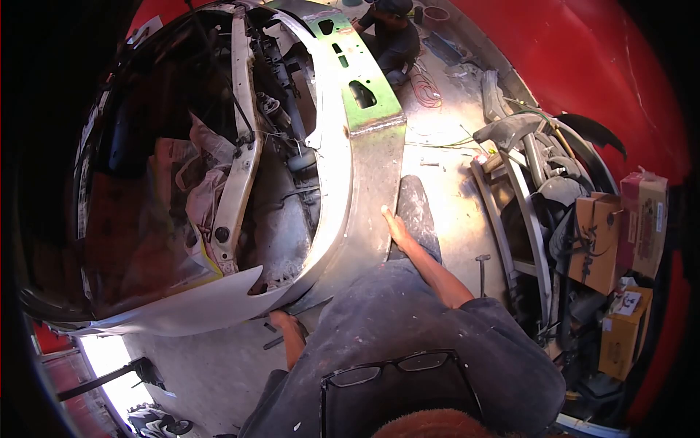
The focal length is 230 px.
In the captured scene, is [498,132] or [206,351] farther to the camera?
[206,351]

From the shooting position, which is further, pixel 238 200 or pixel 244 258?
pixel 244 258

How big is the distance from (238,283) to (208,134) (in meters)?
0.45

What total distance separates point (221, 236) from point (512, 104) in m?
2.26

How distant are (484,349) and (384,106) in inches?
29.08

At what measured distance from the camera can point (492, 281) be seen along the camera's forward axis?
57.10 inches

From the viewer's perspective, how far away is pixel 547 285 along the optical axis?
2.787ft

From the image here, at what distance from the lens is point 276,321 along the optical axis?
655mm

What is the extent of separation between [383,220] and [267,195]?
36.3 centimetres

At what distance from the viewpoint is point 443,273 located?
51.6 cm

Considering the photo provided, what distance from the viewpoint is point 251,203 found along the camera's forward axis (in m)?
0.67

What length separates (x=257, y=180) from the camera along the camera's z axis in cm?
63.5

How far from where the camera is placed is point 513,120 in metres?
0.77

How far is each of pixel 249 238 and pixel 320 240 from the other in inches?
9.67

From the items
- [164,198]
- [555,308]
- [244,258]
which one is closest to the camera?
[164,198]

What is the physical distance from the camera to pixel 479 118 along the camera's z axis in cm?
148.1

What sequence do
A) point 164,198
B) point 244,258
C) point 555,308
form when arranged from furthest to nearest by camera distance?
point 555,308, point 244,258, point 164,198

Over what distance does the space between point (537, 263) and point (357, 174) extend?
1056 millimetres

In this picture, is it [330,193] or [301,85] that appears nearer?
[330,193]

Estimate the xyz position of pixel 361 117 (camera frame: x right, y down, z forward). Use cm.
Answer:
(2.1, -37.4, 69.4)

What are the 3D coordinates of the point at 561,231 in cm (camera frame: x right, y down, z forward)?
(104.1, 1.9, 77.1)

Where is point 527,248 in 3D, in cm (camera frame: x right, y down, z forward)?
(136.0, 16.1, 138.7)

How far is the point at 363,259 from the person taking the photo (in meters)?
0.67
